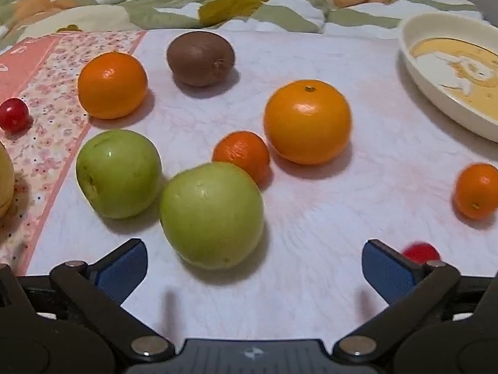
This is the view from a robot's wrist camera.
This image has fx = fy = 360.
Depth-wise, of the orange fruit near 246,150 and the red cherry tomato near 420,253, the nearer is the red cherry tomato.
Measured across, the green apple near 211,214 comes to 5.2 centimetres.
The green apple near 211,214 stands 4.7 centimetres high.
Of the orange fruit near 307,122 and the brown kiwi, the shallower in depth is the orange fruit.
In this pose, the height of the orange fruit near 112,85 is 4.1 centimetres.
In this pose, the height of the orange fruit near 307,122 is 4.6 centimetres.
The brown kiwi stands 3.6 centimetres high.
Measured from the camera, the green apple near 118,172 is 18.4 centimetres away.
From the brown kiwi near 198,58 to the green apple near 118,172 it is 12.4 centimetres.
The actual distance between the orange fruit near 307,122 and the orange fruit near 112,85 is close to 14.6 centimetres.
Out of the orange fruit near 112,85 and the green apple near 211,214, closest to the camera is the green apple.
